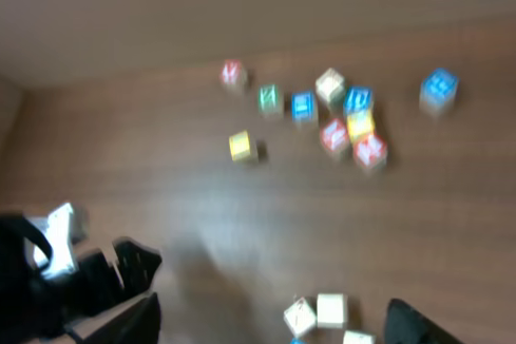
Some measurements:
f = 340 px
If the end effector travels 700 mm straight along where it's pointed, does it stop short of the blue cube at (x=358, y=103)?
No.
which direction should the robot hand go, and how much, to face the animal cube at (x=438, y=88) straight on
Jog 197 mm to the right and 12 mm up.
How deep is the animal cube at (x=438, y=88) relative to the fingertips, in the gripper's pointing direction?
Estimated 352 mm.
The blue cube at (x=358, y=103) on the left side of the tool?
No.
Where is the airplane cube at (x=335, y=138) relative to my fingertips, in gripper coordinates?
Measured from the fingertips in the end effector's frame, the airplane cube at (x=335, y=138) lies 78 mm to the right, 53 mm down and 356 mm forward.
